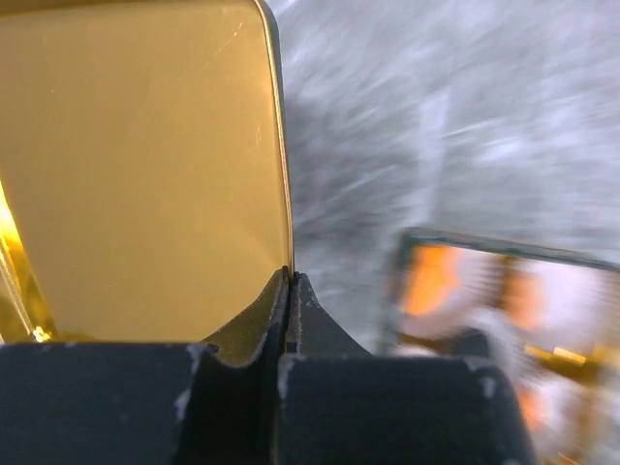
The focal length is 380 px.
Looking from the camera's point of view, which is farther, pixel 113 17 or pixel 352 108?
pixel 352 108

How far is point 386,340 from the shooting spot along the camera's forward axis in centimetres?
29.5

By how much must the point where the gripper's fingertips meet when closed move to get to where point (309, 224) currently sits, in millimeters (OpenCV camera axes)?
(7, -26, 150)

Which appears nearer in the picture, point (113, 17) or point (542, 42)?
point (113, 17)

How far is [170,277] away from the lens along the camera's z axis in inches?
6.19

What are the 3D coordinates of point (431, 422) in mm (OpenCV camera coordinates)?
(10, 15, 30)

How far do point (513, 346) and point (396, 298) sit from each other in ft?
0.340

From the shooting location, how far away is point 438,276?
0.289m

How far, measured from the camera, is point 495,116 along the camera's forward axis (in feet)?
0.933

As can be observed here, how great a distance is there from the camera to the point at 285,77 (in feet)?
0.909

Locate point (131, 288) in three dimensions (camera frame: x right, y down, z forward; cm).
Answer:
(-7.6, 2.3, 16.2)

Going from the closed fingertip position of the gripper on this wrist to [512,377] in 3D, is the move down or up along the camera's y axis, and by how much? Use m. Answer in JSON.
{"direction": "down", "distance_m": 0.097}

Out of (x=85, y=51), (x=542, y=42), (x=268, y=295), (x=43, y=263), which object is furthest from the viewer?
(x=542, y=42)

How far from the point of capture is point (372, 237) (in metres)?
0.302

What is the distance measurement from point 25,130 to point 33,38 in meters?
0.034

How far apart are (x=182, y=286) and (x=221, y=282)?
17mm

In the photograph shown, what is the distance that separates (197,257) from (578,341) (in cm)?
30.1

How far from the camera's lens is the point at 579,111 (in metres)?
0.284

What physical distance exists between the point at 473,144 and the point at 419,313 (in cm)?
13.5

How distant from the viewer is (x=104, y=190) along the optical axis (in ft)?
0.491

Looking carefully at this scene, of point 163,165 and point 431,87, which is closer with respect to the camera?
point 163,165

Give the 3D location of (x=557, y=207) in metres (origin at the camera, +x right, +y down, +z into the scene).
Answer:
(0.198, -0.022, 0.298)

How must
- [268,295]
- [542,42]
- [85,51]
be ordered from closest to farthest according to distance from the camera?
[268,295] < [85,51] < [542,42]

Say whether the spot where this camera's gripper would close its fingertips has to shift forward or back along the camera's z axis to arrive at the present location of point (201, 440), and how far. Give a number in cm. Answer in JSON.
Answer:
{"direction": "back", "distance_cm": 11.1}

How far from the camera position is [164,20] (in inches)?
5.05

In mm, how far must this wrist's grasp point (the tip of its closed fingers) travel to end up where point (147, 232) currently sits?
62

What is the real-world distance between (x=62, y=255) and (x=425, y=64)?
261 millimetres
